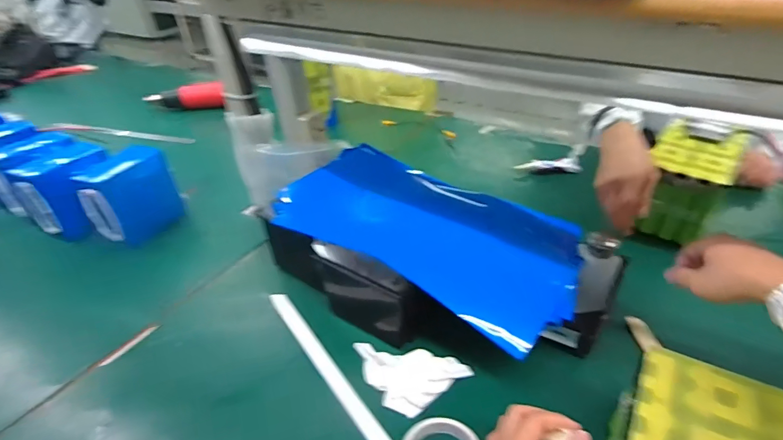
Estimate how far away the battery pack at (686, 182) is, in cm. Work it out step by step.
Edges: (711, 125), (669, 243)
Physical size ≈ 23.6 cm
Size in pixels = √((711 − 669)² + (243 − 125)²) = 125 px
Focal length ≈ 430 px
Distance = focal length × physical size ÷ size in pixels = 430 × 23.6 ÷ 125 = 81.2 cm
